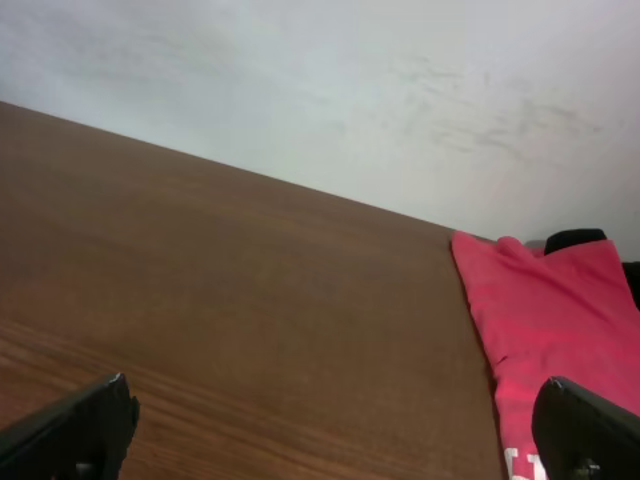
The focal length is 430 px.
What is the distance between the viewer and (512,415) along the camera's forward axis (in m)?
0.323

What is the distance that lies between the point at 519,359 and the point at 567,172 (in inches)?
12.06

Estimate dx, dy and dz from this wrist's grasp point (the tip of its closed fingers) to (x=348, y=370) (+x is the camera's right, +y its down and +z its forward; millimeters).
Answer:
(20, 67, 244)

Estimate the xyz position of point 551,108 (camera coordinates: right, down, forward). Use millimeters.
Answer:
(289, -164, 528)

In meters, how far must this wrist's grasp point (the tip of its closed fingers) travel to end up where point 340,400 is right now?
0.231

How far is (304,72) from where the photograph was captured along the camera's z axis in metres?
0.563

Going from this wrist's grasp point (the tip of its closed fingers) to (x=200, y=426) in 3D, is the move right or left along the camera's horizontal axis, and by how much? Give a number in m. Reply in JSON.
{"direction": "left", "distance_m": 0.077}

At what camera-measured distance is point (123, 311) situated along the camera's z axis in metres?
0.344

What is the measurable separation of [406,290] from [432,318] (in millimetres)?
46

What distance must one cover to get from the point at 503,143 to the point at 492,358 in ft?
0.999

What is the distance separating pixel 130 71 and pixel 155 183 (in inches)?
7.40

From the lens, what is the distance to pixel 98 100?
63.4cm

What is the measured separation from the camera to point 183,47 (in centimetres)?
57.7

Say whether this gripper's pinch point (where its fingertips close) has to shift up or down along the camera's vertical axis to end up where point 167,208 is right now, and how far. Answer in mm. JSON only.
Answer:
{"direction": "up", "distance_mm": 70}

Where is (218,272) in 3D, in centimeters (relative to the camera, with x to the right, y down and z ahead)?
(-9.6, 3.1, 41.3)

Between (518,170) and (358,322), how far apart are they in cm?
33.6

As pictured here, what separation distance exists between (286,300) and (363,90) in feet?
1.016

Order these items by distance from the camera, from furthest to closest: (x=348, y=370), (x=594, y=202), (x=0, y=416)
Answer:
(x=594, y=202)
(x=348, y=370)
(x=0, y=416)

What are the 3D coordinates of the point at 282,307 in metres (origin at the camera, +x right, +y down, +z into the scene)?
(-0.034, 0.060, 0.388)

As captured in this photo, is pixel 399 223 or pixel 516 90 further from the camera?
pixel 399 223

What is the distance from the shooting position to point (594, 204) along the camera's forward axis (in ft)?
1.876

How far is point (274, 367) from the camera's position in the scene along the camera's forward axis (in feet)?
1.071

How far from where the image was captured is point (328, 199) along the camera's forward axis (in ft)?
2.011

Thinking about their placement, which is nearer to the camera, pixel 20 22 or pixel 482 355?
pixel 482 355

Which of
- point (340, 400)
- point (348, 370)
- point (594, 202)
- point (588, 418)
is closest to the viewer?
point (588, 418)

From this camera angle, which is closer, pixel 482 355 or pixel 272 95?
pixel 482 355

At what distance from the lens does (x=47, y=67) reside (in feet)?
2.050
